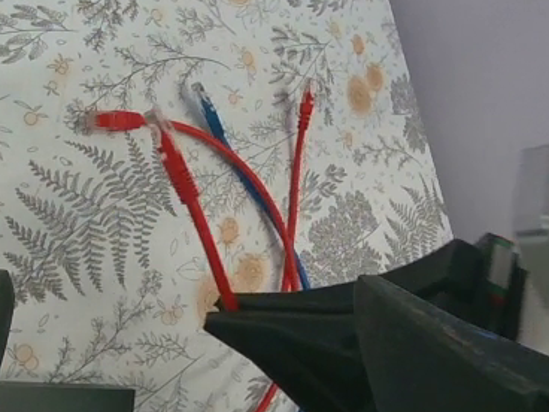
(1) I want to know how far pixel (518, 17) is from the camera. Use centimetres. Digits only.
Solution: 64.7
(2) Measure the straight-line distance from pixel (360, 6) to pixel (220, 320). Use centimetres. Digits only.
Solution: 45.6
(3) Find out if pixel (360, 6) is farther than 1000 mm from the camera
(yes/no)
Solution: no
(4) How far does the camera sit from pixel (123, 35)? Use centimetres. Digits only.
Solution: 39.7
